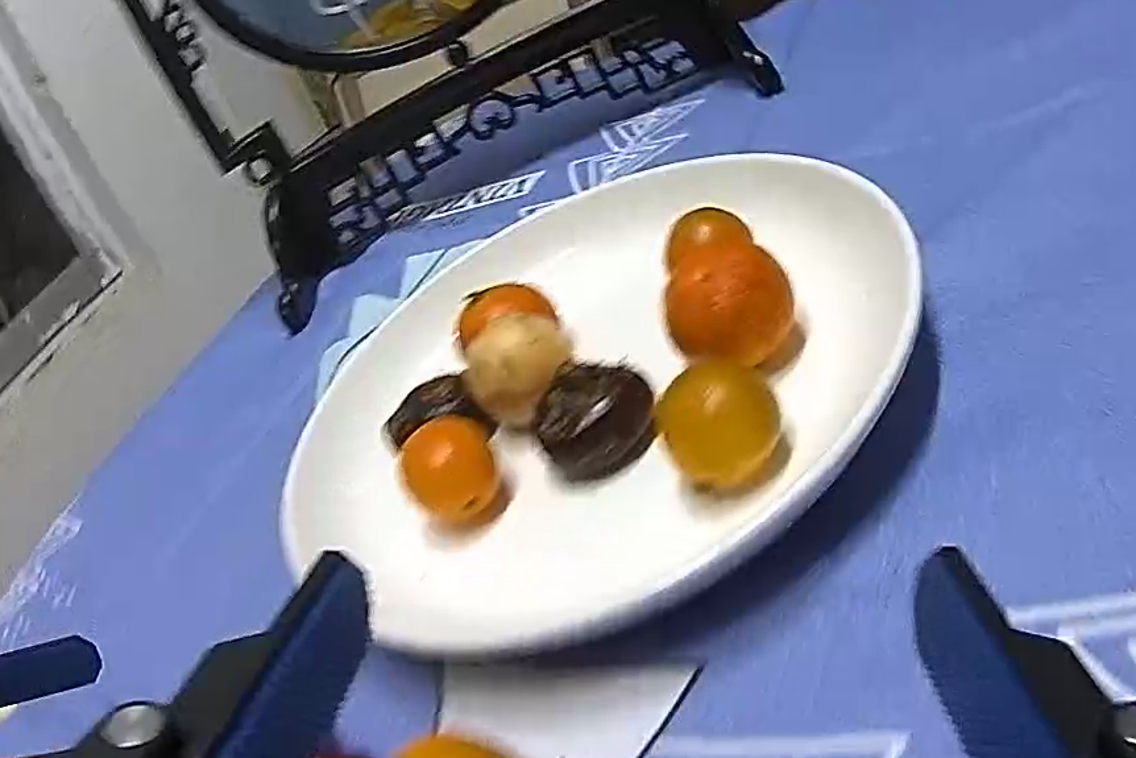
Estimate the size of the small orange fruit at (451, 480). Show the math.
Actual span ~ 3.8 cm
Edge pixels: (432, 419), (465, 523)
Span in pixels = sqrt((465 - 432)**2 + (523 - 419)**2) = 109 px
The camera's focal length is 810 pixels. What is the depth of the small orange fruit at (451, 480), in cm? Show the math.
Depth = focal length * actual span / span in pixels = 810 * 3.8 / 109 = 28.2 cm
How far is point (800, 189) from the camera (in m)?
0.331
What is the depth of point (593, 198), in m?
0.399
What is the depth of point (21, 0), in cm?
103.6
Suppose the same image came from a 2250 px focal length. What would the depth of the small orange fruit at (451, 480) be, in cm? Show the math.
Depth = focal length * actual span / span in pixels = 2250 * 3.8 / 109 = 78.4 cm
